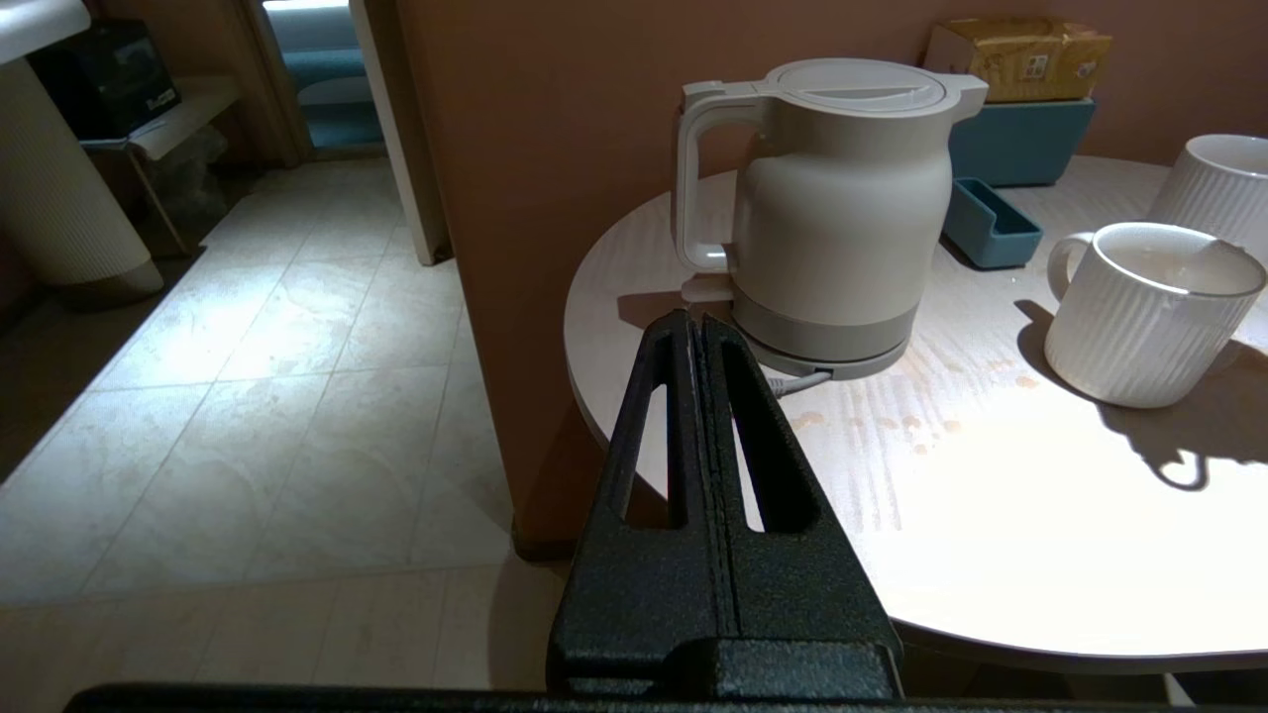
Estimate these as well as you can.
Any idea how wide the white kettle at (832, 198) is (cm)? About 17.7 cm.
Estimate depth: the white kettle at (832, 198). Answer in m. About 0.386 m.
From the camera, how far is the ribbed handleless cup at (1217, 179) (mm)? About 510 mm.
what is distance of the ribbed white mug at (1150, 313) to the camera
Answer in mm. About 389 mm.
